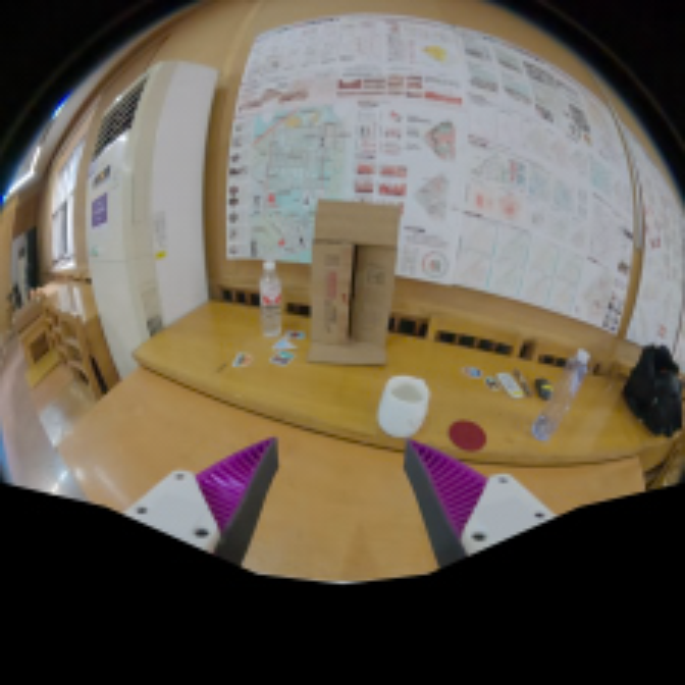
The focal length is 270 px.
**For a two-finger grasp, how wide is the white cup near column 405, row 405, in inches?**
Close to 3.5 in.

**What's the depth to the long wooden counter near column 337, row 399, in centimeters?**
The camera is 58.8 cm from the long wooden counter near column 337, row 399.

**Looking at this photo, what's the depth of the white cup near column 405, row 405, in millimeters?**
Maybe 444 mm.

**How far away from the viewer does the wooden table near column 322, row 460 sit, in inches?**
It's about 19.4 in away.

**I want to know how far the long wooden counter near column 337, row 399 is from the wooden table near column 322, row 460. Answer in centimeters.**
Around 14.5 cm, point to point.

